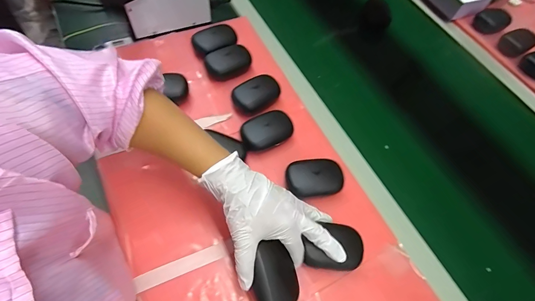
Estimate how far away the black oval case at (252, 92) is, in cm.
50.7
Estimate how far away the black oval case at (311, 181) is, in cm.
43.5
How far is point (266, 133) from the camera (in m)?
0.454
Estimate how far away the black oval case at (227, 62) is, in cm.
54.1
